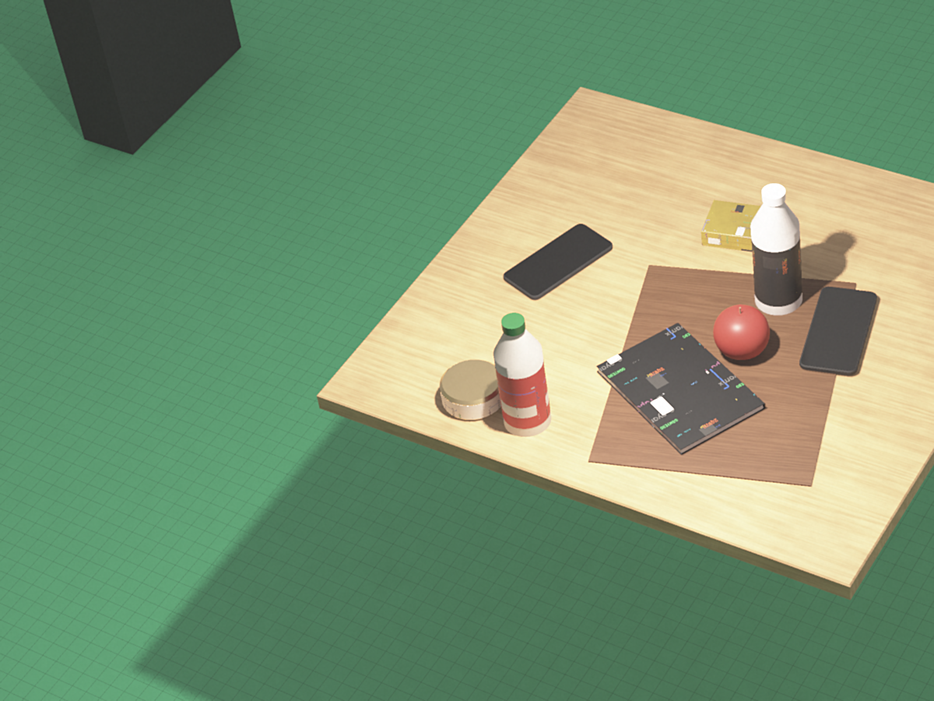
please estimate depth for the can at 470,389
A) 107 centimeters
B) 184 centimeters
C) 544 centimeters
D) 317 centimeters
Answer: D
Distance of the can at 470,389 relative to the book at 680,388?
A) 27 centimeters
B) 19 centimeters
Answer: A
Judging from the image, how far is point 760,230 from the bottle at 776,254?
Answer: 4 centimeters
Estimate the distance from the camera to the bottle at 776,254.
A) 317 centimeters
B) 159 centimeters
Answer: A
